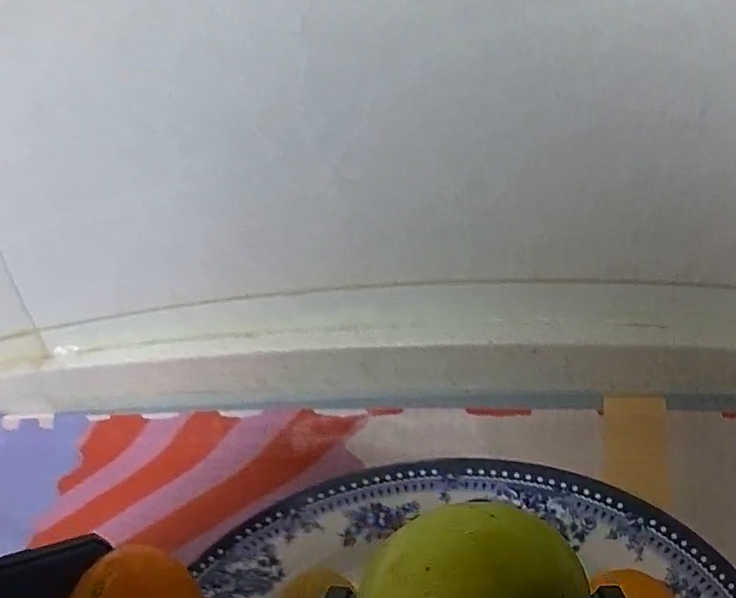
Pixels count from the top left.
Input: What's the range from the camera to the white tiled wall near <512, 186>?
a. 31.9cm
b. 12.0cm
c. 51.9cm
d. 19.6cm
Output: d.
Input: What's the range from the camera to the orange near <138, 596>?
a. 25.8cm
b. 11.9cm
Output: b.
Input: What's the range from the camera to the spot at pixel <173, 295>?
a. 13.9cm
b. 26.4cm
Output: b.
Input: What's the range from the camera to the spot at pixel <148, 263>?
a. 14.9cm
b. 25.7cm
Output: b.
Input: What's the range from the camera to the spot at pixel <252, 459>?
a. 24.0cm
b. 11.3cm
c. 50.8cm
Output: a.
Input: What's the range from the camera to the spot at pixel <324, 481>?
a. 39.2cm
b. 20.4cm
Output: b.
